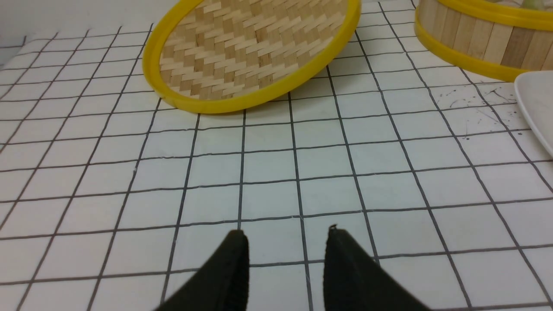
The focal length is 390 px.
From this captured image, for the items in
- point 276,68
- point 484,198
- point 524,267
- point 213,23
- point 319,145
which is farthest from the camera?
point 213,23

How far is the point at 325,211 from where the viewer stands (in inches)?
12.00

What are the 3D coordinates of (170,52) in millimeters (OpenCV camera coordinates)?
(-134, -135, 487)

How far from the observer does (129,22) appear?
0.584 metres

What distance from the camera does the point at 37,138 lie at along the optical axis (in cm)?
39.7

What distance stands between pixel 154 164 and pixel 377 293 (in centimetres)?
31.0

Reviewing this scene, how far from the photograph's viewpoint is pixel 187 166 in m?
0.354

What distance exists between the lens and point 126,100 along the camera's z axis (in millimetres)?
438

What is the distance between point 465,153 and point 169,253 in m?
0.259

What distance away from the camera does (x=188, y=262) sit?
28.0 cm

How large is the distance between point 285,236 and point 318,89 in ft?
0.645

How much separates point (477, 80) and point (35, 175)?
0.449 meters

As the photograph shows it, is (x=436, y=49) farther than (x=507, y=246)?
Yes

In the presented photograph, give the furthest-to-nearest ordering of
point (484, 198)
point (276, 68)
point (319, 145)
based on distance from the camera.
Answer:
point (276, 68), point (319, 145), point (484, 198)

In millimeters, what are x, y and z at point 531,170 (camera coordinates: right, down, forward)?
(207, 8, 321)

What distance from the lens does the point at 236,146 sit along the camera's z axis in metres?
0.369

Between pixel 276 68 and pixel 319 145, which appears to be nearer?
pixel 319 145

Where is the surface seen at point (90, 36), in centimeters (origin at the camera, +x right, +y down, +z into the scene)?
(-27.1, -18.0, 56.7)

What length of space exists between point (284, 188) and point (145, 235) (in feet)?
0.376

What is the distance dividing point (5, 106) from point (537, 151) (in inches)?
21.50

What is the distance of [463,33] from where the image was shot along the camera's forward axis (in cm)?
41.4

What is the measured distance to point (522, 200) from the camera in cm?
29.9
